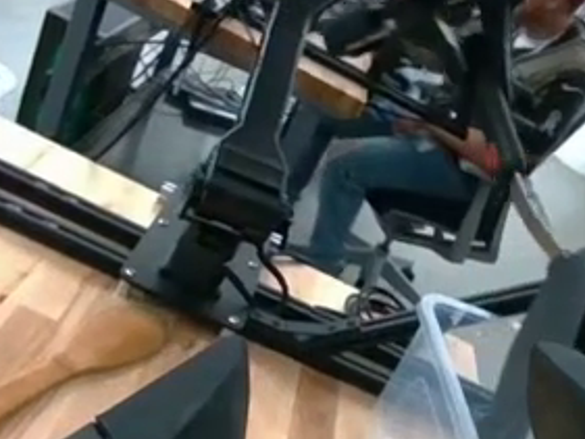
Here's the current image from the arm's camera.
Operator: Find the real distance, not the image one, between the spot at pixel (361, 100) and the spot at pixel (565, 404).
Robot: about 157.0cm
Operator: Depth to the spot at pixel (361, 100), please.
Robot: about 162.4cm
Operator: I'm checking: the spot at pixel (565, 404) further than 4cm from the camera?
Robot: yep
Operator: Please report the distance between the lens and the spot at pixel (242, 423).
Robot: about 10.0cm
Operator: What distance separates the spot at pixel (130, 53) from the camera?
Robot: about 236.2cm
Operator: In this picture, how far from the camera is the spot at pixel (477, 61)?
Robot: about 46.6cm
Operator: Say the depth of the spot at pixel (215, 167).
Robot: about 62.2cm
